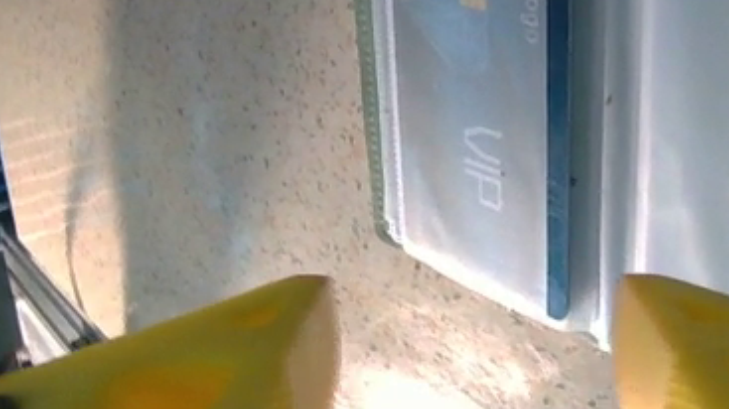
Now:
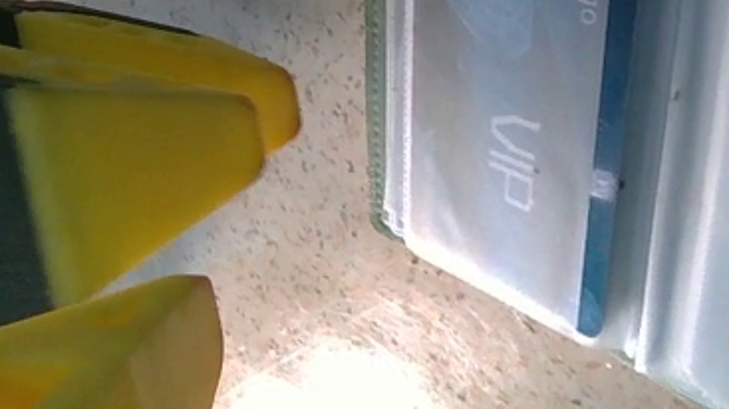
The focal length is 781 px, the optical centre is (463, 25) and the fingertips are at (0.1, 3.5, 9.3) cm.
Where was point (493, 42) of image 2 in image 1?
[459, 63]
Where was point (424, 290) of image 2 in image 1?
[426, 293]
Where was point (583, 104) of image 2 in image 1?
[533, 112]
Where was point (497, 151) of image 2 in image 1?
[470, 159]
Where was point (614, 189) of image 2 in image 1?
[567, 186]
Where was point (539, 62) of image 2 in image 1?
[496, 78]
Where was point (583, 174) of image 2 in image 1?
[539, 174]
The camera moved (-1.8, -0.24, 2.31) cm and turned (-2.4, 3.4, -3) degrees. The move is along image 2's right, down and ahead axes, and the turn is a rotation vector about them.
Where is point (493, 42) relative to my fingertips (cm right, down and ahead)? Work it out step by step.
Same point in image 1: (459, 63)
Lens distortion: small
Without the rotation = (459, 63) rotated by (2.4, -3.4, 3) degrees = (411, 29)
Parallax in x = 411 − 493 = -82 px
Pixels from centre = 411 − 463 = -52 px
Depth = (focal length × move right − pixels from centre × move ahead) ÷ parallax = (781 × (-1.8) − (-52) × 2.31) ÷ (-82) = (-1405.8 − (-120.12)) ÷ (-82) = -1285.68 ÷ (-82) = 15.7 cm
Right of the camera = (x − centre x) × depth ÷ focal length = (493 − 463) × 15.7 ÷ 781 = 0.6 cm
Down from the camera = (y − centre y) × depth ÷ focal length = (42 − 25) × 15.7 ÷ 781 = 0.3 cm
From the fingertips = (right, down, depth) − fingertips = (0.6, 0.3, 15.7) − (0.1, 3.5, 9.3) = (0.5, -3.2, 6.4) cm
If I closed now, would that point be between the fingertips? no
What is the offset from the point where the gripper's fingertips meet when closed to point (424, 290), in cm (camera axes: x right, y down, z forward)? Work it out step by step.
Same point in image 1: (426, 293)
Lens distortion: small
Without the rotation = (426, 293) rotated by (2.4, -3.4, 3) degrees = (367, 255)
Parallax in x = 367 − 424 = -57 px
Pixels from centre = 367 − 463 = -96 px
Depth = (focal length × move right − pixels from centre × move ahead) ÷ parallax = (781 × (-1.8) − (-96) × 2.31) ÷ (-57) = (-1405.8 − (-221.76)) ÷ (-57) = -1184.04 ÷ (-57) = 20.8 cm
Right of the camera = (x − centre x) × depth ÷ focal length = (424 − 463) × 20.8 ÷ 781 = -1.0 cm
Down from the camera = (y − centre y) × depth ÷ focal length = (290 − 25) × 20.8 ÷ 781 = 7.1 cm
From the fingertips = (right, down, depth) − fingertips = (-1.0, 7.1, 20.8) − (0.1, 3.5, 9.3) = (-1.1, 3.6, 11.5) cm
If I closed now, would that point be between the fingertips? no
